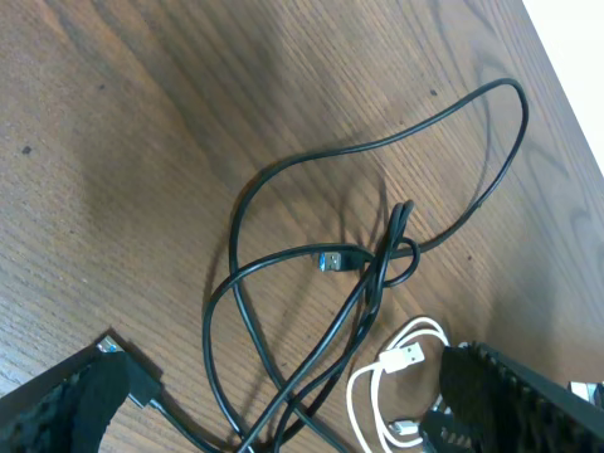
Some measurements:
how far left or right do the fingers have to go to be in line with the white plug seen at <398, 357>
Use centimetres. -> right by 8.6 centimetres
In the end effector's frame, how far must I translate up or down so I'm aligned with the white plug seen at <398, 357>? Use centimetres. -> down by 15.4 centimetres
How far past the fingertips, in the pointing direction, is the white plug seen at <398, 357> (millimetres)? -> 164 millimetres
